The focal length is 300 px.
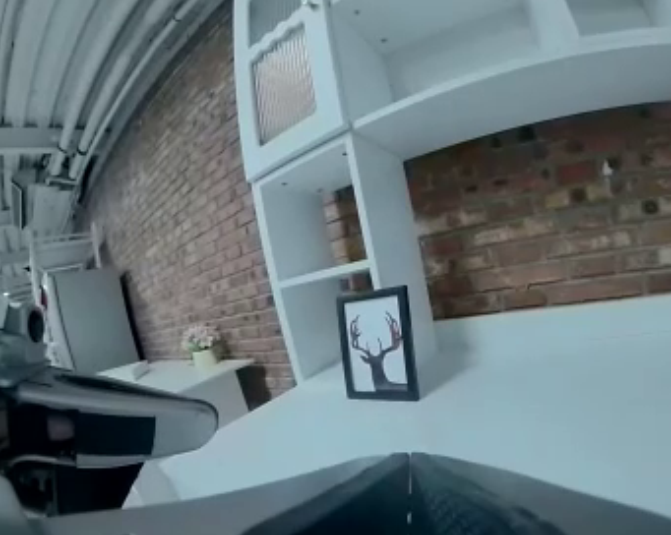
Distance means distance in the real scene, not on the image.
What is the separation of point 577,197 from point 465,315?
1.377ft

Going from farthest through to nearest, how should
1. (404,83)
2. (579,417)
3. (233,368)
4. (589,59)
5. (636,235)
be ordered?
(233,368) > (404,83) > (636,235) > (589,59) > (579,417)

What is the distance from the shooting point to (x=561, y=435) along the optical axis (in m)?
0.242

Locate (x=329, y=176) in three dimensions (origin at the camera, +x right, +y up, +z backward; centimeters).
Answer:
(-1.9, 22.3, -73.5)

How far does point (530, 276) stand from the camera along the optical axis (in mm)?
628

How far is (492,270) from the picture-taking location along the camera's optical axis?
2.248 ft

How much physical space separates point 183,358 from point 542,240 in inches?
76.31

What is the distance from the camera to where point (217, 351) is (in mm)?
1387

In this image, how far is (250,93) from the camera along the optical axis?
2.285 ft

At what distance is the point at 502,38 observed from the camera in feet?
1.814

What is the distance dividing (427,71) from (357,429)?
0.819 metres

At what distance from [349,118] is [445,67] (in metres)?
0.336

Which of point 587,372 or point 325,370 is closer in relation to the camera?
point 587,372

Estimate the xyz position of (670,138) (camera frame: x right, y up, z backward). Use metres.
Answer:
(0.731, 0.344, -0.397)

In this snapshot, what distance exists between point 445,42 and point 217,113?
1070mm

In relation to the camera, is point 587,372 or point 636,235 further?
point 636,235

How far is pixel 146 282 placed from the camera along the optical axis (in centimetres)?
197.8

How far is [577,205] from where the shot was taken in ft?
1.803

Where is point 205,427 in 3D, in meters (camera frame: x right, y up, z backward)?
(-0.071, -0.080, -0.142)

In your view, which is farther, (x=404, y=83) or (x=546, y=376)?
(x=404, y=83)

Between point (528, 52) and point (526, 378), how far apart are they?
0.714 metres

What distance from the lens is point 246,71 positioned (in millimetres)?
703

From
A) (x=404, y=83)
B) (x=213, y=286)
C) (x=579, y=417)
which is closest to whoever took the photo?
(x=579, y=417)
